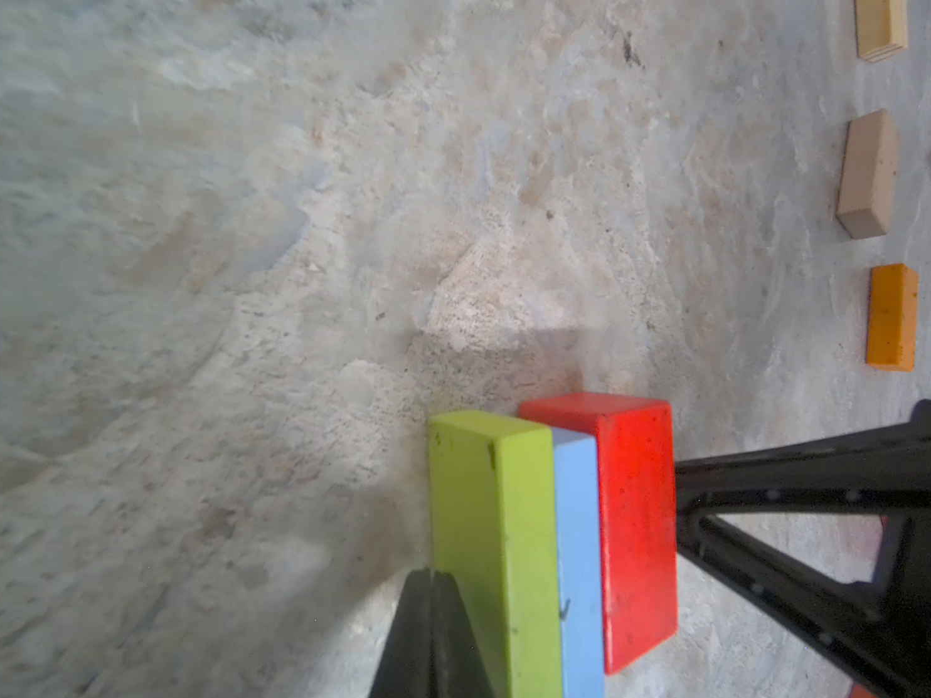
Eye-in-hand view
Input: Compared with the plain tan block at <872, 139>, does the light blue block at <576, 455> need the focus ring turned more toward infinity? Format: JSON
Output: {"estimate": "no"}
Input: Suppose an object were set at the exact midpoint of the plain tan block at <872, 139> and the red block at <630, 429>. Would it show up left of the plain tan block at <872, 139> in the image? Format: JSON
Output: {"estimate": "yes"}
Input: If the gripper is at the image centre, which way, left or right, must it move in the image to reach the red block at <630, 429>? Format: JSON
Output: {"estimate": "right"}
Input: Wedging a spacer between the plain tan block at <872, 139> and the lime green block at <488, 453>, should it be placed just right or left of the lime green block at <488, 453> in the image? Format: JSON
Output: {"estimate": "right"}
